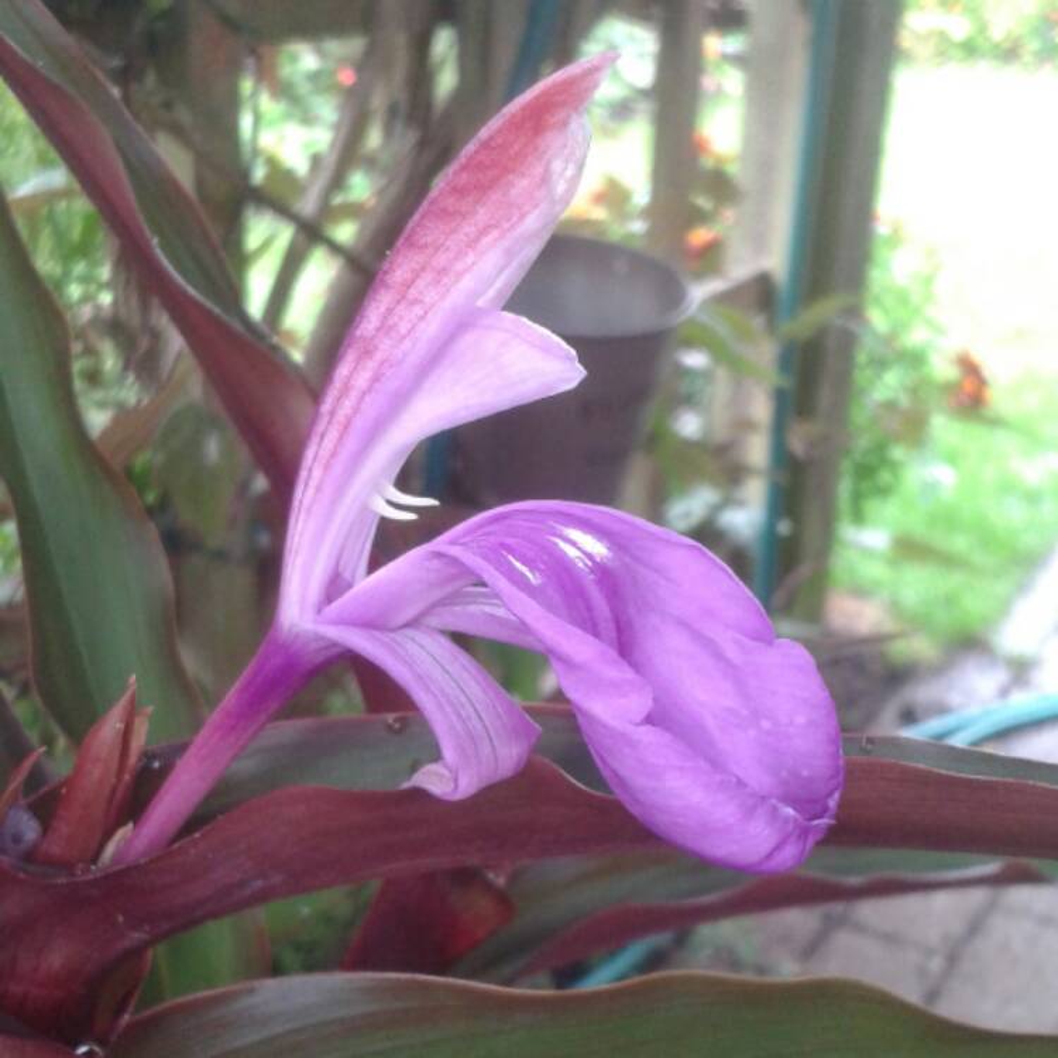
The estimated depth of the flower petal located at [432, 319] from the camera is 18.2 centimeters.
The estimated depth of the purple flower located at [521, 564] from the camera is 17.9 centimeters.
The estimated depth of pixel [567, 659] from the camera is 17.2 centimeters.
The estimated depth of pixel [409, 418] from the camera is 18.5 centimeters.
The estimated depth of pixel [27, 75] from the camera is 20.4 centimeters.
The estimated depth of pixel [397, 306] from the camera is 18.3 centimeters.
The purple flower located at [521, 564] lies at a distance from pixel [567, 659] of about 1.1 centimeters.
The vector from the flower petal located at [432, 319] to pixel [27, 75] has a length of 5.2 centimeters.
